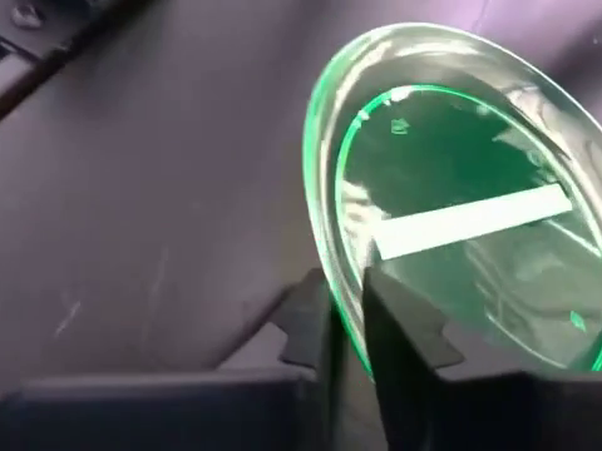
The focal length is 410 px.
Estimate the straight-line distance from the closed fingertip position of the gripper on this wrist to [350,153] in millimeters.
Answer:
47

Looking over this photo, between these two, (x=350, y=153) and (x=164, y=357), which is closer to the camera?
(x=164, y=357)

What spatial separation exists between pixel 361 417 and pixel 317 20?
149 mm

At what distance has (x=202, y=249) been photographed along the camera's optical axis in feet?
0.367

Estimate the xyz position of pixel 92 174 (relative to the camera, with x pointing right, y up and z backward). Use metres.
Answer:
(-0.057, 0.014, -0.110)

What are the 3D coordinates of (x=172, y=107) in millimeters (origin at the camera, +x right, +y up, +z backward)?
(-40, 37, -127)

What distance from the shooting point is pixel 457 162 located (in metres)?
0.144

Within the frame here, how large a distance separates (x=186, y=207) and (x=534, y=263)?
11.5cm

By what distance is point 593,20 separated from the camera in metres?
0.263

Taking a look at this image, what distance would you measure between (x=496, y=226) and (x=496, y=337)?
38 millimetres

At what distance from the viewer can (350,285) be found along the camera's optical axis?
0.110m

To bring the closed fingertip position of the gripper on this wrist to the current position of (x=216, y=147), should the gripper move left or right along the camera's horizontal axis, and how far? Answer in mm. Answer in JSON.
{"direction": "left", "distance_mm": 37}

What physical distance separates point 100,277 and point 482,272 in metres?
0.111

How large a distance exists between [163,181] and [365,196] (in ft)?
0.198

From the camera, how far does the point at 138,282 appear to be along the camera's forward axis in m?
0.103

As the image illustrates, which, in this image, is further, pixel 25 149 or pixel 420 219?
pixel 420 219

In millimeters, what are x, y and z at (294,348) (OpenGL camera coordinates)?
(-1, -20, -64)

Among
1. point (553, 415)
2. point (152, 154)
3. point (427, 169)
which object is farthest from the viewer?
point (427, 169)

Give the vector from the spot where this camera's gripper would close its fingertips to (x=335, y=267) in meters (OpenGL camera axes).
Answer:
(-0.001, 0.007, -0.001)

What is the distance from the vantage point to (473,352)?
0.064 meters

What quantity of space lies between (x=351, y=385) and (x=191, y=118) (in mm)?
92

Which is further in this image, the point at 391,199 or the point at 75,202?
the point at 391,199

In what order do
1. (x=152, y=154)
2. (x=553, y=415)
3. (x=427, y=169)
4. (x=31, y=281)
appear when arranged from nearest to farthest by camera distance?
(x=553, y=415), (x=31, y=281), (x=152, y=154), (x=427, y=169)

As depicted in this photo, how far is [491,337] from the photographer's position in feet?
0.398

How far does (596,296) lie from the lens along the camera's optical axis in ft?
0.451

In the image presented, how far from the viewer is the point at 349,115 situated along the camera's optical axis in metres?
0.134

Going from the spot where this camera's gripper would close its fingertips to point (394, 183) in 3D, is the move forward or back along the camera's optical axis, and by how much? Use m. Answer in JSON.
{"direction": "forward", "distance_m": 0.023}
